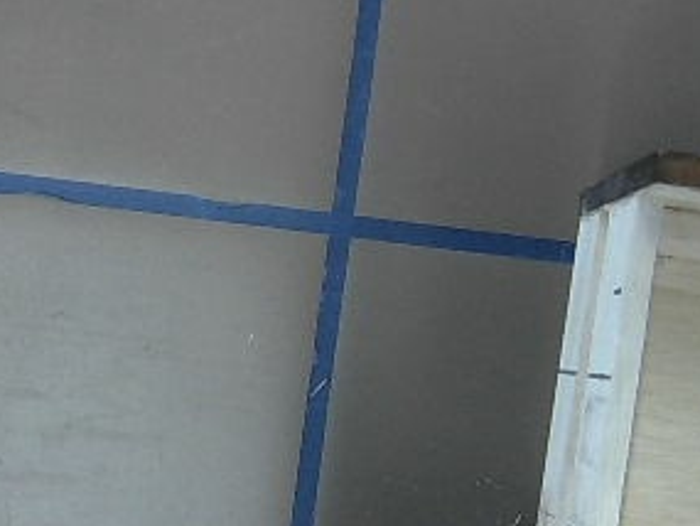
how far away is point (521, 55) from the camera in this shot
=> ~50.9 cm.
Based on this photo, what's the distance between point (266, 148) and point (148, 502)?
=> ~16.6 cm.
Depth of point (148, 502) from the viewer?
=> ~50.4 cm.
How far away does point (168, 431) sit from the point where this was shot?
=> ~50.4 cm.
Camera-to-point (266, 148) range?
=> ~50.4 cm.
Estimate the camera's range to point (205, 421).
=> ~50.5 cm.
